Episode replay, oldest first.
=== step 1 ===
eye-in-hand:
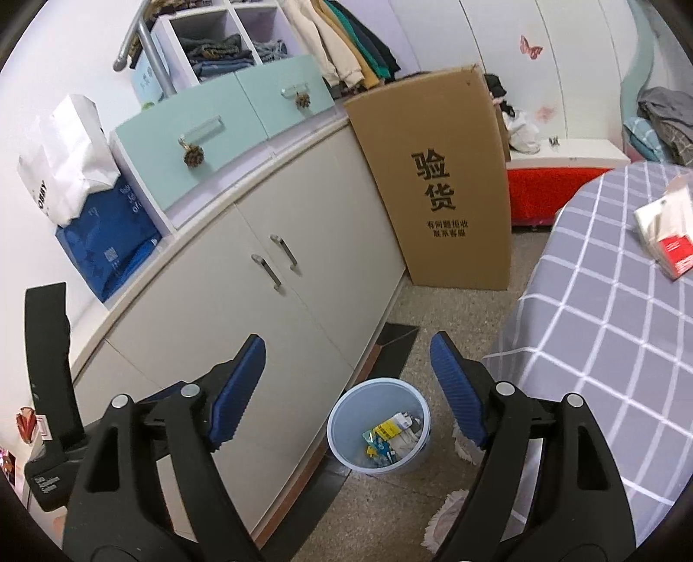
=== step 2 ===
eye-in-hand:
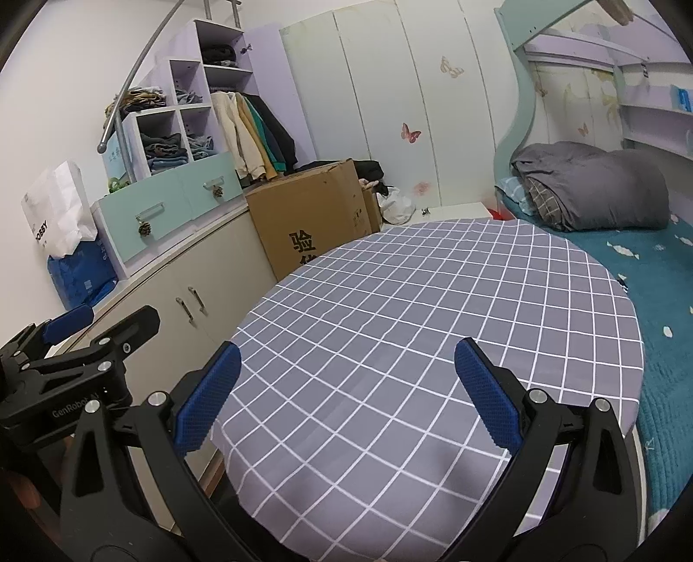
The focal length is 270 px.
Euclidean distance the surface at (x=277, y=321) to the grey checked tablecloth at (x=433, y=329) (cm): 21.9
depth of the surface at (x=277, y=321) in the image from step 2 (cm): 37.5
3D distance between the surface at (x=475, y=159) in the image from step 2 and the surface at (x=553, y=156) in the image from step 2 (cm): 51.1
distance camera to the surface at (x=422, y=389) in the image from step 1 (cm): 79.9
